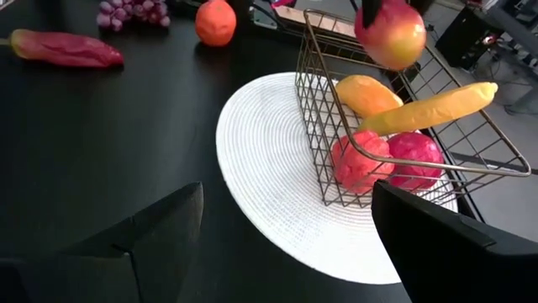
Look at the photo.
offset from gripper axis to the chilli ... left 0.280 m and up 0.053 m
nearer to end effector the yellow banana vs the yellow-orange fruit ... the yellow banana
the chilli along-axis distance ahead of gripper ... 0.281 m
